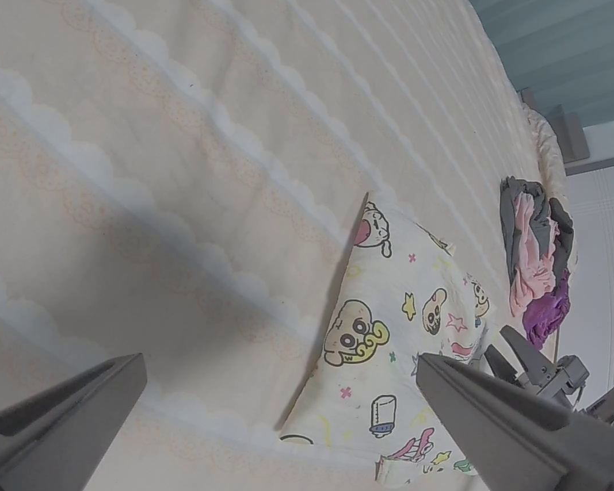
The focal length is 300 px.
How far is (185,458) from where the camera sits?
139mm

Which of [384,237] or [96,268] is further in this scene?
[384,237]

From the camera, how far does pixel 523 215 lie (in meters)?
0.56

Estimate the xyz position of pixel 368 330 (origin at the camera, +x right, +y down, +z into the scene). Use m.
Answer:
(0.040, 0.056, 0.192)

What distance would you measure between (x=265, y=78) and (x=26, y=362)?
8.85 inches

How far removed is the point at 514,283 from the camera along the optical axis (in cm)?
55.1

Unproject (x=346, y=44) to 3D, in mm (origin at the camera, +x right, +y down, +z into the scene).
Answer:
(44, -204, 266)

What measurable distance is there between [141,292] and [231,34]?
0.18 meters

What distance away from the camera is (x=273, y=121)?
0.649 feet

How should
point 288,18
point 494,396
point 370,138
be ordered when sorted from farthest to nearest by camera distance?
point 370,138, point 288,18, point 494,396

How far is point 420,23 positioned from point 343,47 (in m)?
0.29

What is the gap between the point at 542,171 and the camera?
0.99 m

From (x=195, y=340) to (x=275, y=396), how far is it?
67 mm

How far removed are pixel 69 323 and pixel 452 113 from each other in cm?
53.3

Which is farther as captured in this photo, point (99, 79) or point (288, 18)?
point (288, 18)

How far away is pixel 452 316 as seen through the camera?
29.0 cm

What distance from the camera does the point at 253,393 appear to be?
170mm

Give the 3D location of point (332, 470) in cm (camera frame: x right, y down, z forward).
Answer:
(2.3, 17.9, 20.8)

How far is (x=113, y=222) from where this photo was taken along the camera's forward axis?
0.417 feet

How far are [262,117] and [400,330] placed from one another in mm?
179

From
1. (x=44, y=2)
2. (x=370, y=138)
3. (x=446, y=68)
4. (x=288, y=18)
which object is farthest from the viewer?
(x=446, y=68)

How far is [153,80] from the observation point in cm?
14.2

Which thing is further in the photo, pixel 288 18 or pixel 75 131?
pixel 288 18
